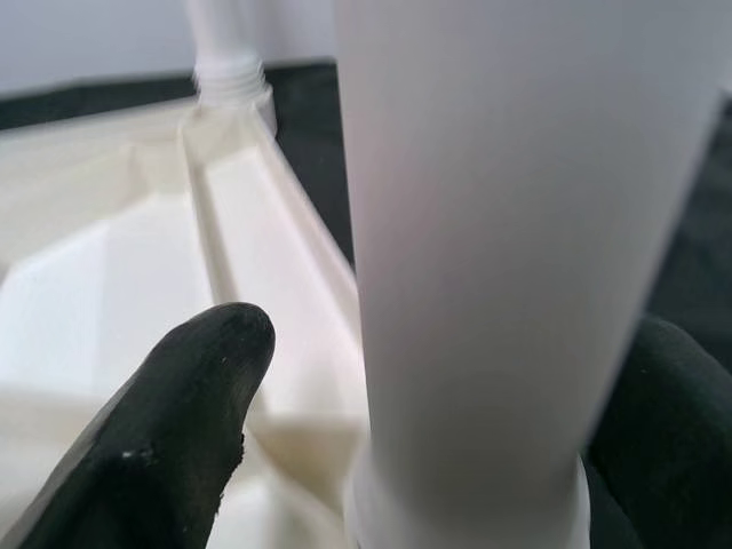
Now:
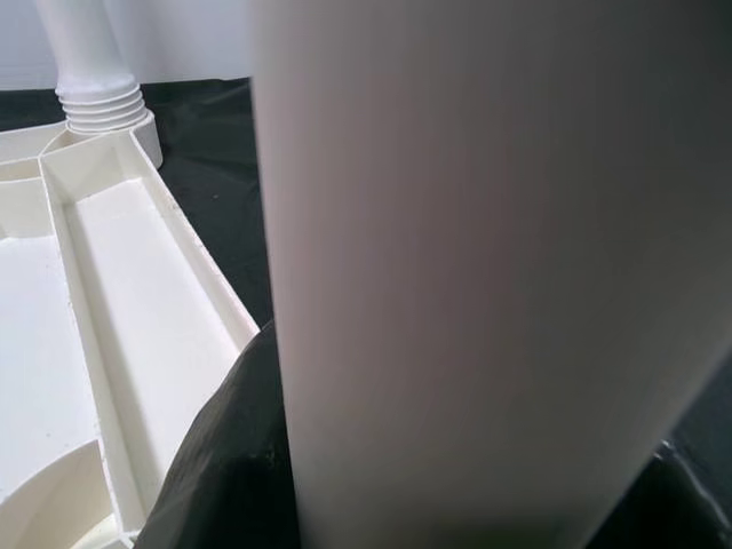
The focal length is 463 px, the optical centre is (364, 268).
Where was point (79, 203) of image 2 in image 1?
[207, 166]
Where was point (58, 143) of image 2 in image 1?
[193, 114]
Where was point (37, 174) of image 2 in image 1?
[175, 142]
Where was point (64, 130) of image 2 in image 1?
[198, 103]
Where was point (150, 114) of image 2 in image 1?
[269, 88]
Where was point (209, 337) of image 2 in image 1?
[311, 283]
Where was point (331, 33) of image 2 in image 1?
out of view
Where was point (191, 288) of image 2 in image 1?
[297, 241]
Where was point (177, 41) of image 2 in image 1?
[294, 21]
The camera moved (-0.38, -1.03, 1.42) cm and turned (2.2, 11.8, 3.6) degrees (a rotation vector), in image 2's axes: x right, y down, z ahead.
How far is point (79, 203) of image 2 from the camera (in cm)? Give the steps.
Same point in image 1: (207, 166)
Lens distortion: small
Without the rotation = (207, 166) rotated by (-2.2, -11.8, -3.6) degrees = (86, 189)
Parallax in y = 189 − 203 = -14 px
Pixels from centre = 189 − 268 = -79 px
Depth = (focal length × move down − pixels from centre × move ahead) ÷ parallax = (463 × (-1.03) − (-79) × 1.42) ÷ (-14) = (-476.89 − (-112.18)) ÷ (-14) = -364.71 ÷ (-14) = 26.1 cm
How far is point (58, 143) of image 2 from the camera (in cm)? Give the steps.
Same point in image 1: (193, 114)
Lens distortion: small
Without the rotation = (193, 114) rotated by (-2.2, -11.8, -3.6) degrees = (67, 133)
Parallax in y = 133 − 143 = -10 px
Pixels from centre = 133 − 268 = -135 px
Depth = (focal length × move down − pixels from centre × move ahead) ÷ parallax = (463 × (-1.03) − (-135) × 1.42) ÷ (-10) = (-476.89 − (-191.7)) ÷ (-10) = -285.19 ÷ (-10) = 28.5 cm
